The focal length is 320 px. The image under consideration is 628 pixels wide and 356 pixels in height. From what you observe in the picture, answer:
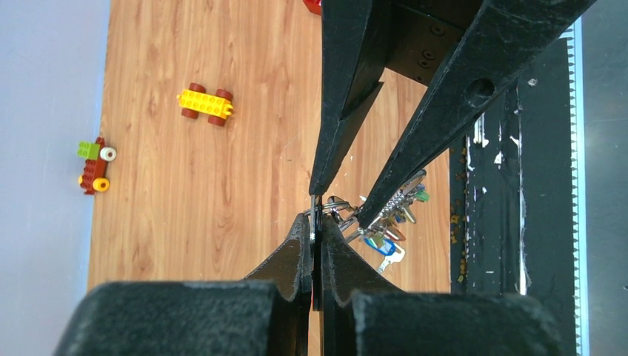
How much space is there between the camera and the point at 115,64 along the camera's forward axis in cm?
68.9

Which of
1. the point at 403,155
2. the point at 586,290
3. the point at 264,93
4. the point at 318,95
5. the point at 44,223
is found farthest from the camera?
the point at 44,223

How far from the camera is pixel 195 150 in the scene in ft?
1.941

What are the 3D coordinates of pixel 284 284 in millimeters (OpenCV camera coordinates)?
(-8, 23, 72)

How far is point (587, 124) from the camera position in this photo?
1.255 ft

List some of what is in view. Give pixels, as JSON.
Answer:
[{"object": "keys", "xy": [392, 223]}]

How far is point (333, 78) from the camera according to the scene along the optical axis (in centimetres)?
12.1

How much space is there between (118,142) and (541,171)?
0.750 m

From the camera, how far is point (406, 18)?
12.2 centimetres

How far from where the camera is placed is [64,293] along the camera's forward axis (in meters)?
0.636

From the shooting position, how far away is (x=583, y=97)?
1.267ft

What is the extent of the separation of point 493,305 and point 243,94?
0.578 m

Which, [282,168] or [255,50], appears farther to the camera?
[255,50]

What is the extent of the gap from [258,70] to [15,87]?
17.12 inches

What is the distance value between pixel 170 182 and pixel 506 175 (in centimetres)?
55.9

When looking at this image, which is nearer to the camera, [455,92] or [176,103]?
[455,92]

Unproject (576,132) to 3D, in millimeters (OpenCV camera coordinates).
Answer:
(313, -59, 385)

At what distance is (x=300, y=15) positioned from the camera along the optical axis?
1.764 ft
